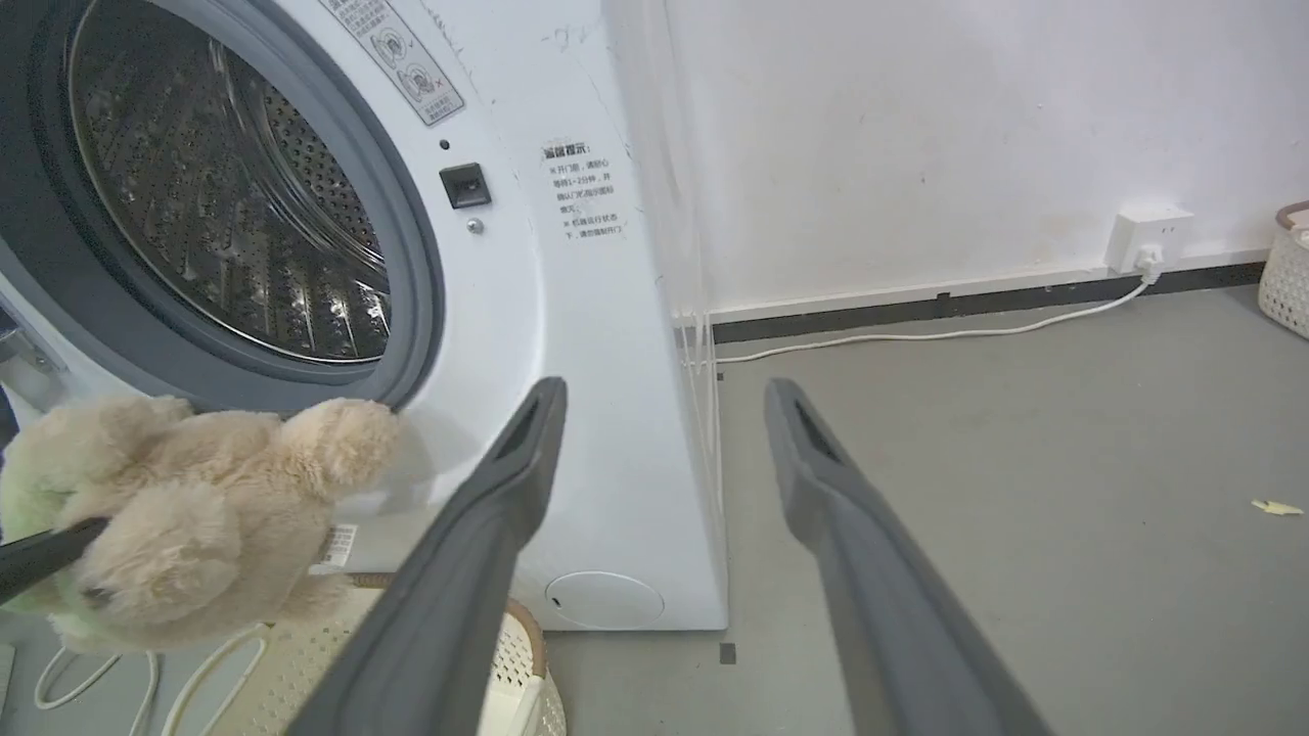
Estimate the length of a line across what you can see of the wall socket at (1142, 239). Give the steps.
Real size ≈ 10.8 cm
Edges: (1110, 241), (1188, 238)
Size in pixels = sqrt((1188 - 1110)^2 + (241 - 238)^2) = 78 px
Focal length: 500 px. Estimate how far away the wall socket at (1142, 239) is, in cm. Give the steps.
Depth = focal length * real size / size in pixels = 500 * 10.8 / 78 = 69.2 cm
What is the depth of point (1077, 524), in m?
0.54
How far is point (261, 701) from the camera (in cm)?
44.0
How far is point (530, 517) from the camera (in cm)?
8.6
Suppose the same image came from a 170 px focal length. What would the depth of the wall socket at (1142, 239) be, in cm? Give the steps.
Depth = focal length * real size / size in pixels = 170 * 10.8 / 78 = 23.5 cm
